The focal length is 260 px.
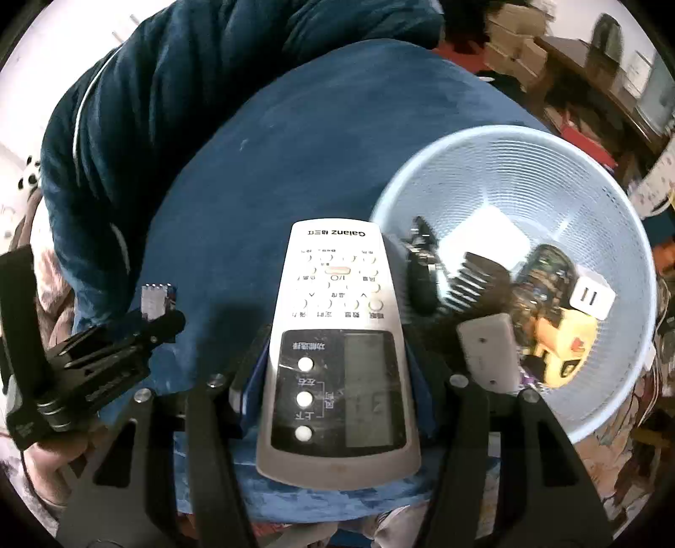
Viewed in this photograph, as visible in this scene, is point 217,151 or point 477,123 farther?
point 217,151

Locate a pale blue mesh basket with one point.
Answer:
[591, 177]

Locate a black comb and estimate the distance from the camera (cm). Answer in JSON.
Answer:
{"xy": [477, 278], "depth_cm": 17.3}

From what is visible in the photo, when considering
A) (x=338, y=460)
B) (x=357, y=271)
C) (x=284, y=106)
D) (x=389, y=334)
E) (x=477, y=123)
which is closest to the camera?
(x=338, y=460)

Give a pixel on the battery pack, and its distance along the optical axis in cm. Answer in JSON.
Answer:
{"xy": [154, 302], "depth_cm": 16.8}

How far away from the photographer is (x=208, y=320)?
11.76 inches

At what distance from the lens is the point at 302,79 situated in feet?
1.33

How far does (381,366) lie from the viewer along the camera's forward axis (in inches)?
3.48

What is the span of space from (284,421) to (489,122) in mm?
359

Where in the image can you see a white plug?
[591, 297]

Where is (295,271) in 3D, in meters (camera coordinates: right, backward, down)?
(-0.018, -0.121, 0.001)

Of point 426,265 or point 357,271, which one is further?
point 426,265

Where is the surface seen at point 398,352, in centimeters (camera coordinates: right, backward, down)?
(2.5, -9.3, 3.1)

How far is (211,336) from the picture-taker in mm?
290

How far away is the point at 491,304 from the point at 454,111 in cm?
25.3

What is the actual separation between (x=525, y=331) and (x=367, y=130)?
29.2cm

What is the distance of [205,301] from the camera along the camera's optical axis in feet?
1.02

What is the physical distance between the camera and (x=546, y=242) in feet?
0.61

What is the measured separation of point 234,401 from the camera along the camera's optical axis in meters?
0.07

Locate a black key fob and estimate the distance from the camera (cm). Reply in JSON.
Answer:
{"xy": [422, 278], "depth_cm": 19.1}

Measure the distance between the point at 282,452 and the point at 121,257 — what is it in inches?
19.60

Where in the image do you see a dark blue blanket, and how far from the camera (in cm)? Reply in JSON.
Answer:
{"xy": [169, 84], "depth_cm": 30.0}

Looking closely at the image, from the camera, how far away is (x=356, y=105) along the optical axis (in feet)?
1.07
